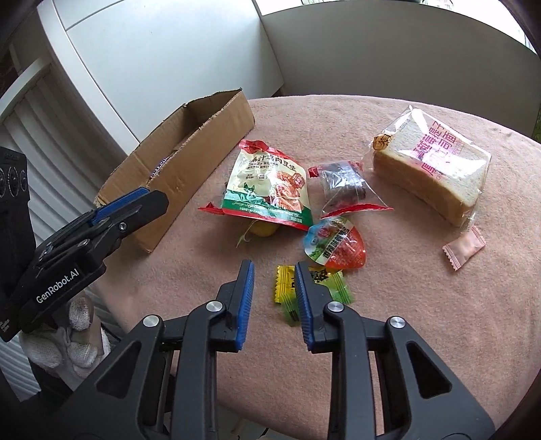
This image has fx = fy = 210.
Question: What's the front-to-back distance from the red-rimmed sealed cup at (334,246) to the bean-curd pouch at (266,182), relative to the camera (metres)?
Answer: 0.038 meters

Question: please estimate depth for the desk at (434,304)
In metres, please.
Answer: 0.101 meters

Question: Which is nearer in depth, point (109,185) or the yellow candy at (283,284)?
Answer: the yellow candy at (283,284)

